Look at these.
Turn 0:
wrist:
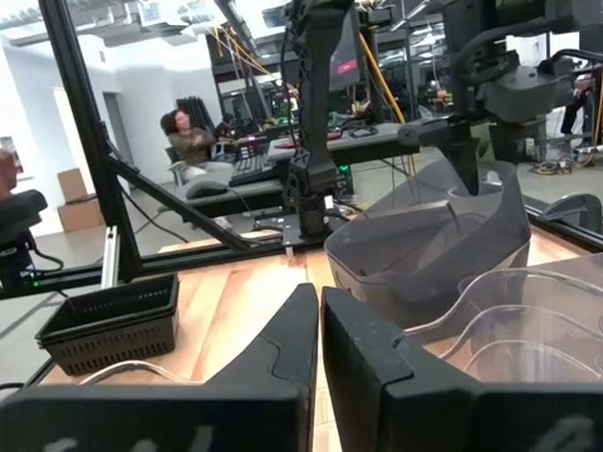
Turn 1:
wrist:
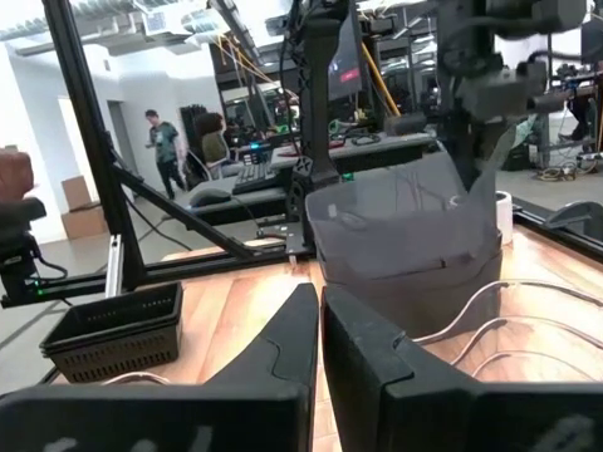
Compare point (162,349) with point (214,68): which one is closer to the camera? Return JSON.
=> {"result": "point (162,349)"}
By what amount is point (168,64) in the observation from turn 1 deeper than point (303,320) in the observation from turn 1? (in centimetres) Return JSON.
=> {"result_cm": 448.5}
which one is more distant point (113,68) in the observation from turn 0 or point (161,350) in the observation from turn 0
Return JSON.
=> {"result": "point (113,68) in the observation from turn 0"}
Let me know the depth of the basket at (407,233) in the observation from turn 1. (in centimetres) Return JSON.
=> {"result_cm": 42.8}
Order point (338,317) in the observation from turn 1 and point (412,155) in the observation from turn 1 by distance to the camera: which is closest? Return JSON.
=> {"result": "point (338,317) in the observation from turn 1"}
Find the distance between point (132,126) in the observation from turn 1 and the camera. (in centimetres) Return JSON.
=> {"result_cm": 468.4}
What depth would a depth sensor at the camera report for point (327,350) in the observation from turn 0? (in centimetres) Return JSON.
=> {"result_cm": 9.3}
